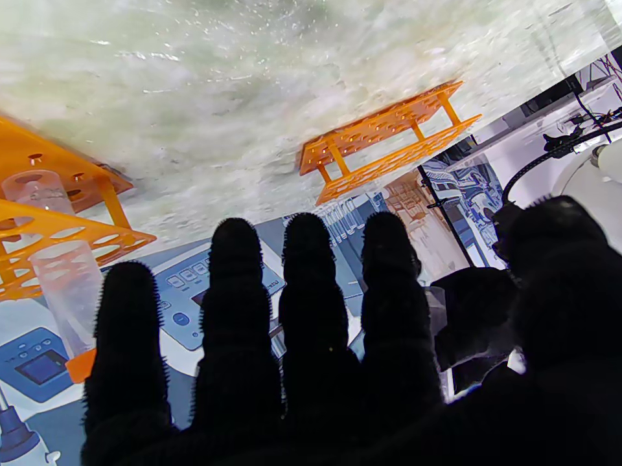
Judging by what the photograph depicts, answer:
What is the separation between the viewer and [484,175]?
2629mm

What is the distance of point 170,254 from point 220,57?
1.987ft

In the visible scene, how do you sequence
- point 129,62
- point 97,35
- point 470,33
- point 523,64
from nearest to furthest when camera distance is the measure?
point 97,35 < point 129,62 < point 470,33 < point 523,64

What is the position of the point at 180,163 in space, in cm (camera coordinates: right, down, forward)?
(-10.8, -5.8, 29.5)

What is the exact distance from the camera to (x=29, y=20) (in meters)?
0.128

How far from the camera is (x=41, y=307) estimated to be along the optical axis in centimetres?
54.3

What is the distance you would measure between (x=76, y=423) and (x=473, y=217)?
2064mm

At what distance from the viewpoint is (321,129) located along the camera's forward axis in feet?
1.215

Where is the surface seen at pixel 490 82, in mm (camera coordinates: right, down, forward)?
(257, -216, 502)

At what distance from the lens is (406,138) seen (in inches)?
23.04

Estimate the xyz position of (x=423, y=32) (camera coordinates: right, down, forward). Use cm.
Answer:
(8.7, -15.6, 27.3)

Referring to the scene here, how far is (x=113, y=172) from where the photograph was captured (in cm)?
25.4

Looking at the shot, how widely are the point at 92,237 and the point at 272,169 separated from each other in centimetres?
24.2

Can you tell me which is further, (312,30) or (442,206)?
(442,206)

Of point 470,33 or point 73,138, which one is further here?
point 470,33

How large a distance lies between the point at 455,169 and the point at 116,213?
2.223 m

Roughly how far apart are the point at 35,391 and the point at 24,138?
1.566ft

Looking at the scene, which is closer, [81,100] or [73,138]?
[81,100]

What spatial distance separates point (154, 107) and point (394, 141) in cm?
43.6

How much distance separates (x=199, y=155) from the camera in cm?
29.6

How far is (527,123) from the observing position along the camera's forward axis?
1.645 meters

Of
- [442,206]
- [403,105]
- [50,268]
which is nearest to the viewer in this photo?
[50,268]

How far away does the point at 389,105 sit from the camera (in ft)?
1.302
